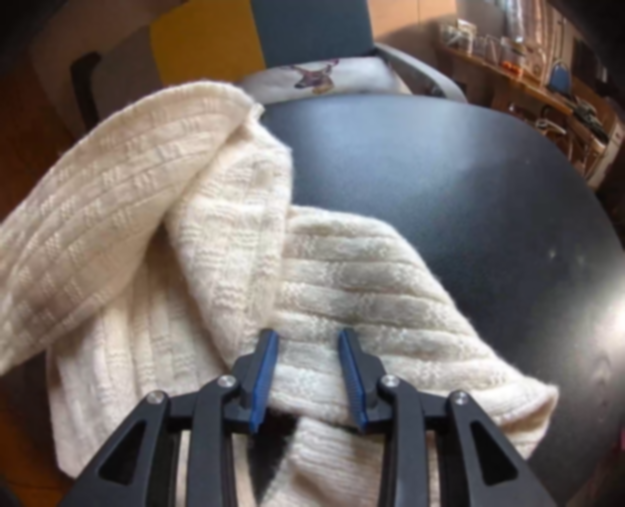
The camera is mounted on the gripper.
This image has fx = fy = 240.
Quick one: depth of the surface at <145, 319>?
Looks like 12.7 cm.
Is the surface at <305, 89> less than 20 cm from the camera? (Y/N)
N
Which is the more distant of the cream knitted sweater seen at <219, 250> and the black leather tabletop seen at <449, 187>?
That's the black leather tabletop.
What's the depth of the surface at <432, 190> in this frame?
Around 17.2 cm.
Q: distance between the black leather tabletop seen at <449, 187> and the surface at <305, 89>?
It comes to 51.9 cm.
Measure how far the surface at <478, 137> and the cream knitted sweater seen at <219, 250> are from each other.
It comes to 31.4 cm.
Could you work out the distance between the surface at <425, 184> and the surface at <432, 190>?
Somewhere around 0.8 cm.
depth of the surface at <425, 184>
Roughly 17.5 cm from the viewpoint.
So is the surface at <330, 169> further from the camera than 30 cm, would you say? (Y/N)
N
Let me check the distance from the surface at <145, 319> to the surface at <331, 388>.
About 11.9 cm.
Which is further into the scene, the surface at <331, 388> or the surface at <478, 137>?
The surface at <478, 137> is more distant.
